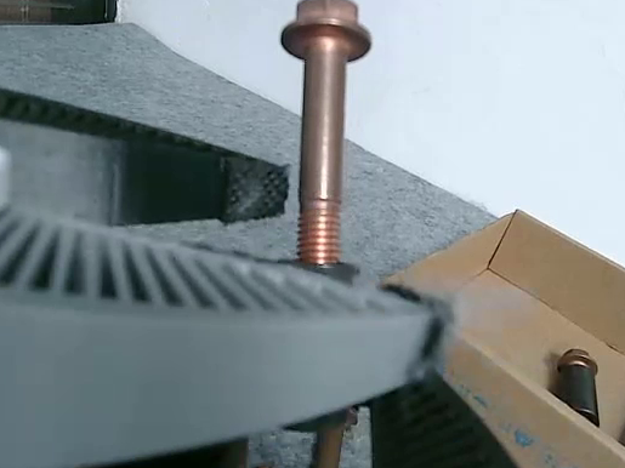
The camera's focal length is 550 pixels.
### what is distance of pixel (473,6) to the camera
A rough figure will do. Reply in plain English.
Looks like 17 in.

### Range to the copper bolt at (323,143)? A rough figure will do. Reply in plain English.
Its depth is about 4 in.

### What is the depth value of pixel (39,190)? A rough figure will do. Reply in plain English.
Close to 4 in.

